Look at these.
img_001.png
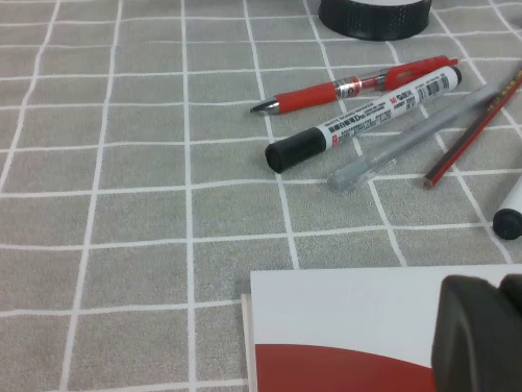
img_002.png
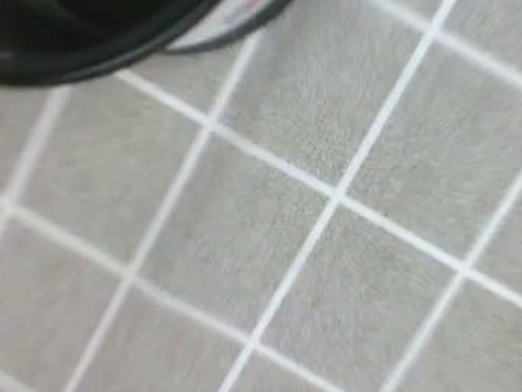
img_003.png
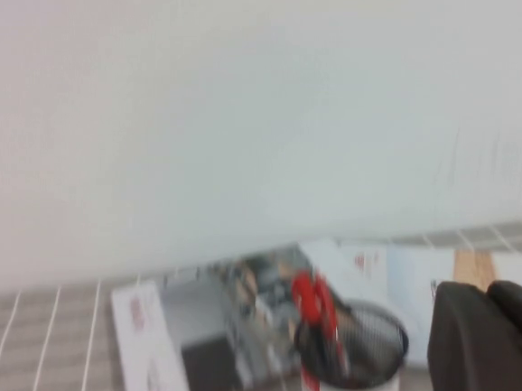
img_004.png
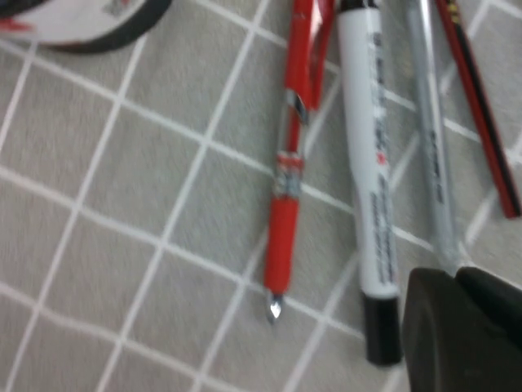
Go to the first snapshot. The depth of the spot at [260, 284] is 277 millimeters.
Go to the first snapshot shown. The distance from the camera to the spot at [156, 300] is 272 millimeters.
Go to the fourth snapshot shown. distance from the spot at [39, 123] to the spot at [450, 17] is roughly 170 millimeters
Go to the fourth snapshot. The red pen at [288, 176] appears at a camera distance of 198 millimeters.
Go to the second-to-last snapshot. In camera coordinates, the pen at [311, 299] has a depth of 469 millimeters.
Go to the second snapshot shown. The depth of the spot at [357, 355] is 255 millimeters.
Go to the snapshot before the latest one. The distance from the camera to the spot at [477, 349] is 89 millimeters.
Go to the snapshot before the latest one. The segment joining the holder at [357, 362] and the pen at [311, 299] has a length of 66 millimeters.
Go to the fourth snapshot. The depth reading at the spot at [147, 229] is 214 millimeters.
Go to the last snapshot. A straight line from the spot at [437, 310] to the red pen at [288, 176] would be 110 millimeters long.
